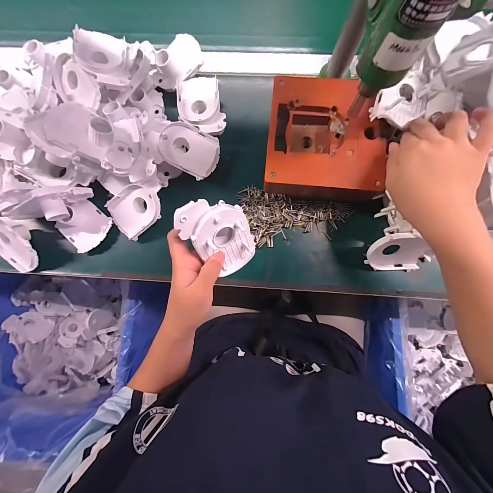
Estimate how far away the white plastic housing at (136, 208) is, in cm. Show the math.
Endpoints: (118, 228), (156, 193)
Actual span ≈ 7.8 cm
Apparent span = √((156 - 118)² + (228 - 193)²) = 52 px
Focal length ≈ 240 px
Depth = focal length × actual span / apparent span = 240 × 7.8 / 52 = 36.0 cm
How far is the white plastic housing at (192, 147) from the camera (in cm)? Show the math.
Endpoints: (159, 135), (217, 164)
Actual span ≈ 9.8 cm
Apparent span = √((217 - 159)² + (164 - 135)²) = 65 px
Depth = focal length × actual span / apparent span = 240 × 9.8 / 65 = 36.2 cm
